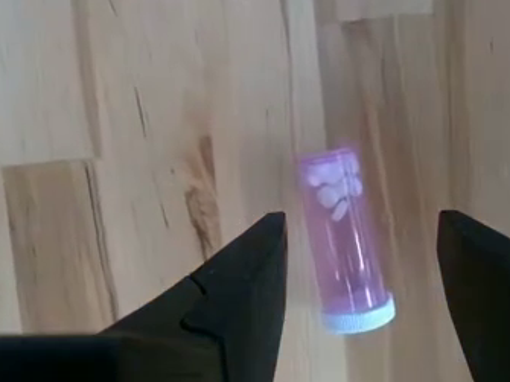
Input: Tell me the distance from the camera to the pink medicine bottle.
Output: 7.1in
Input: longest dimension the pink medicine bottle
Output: 2.6in
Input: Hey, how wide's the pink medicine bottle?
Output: 1.0in
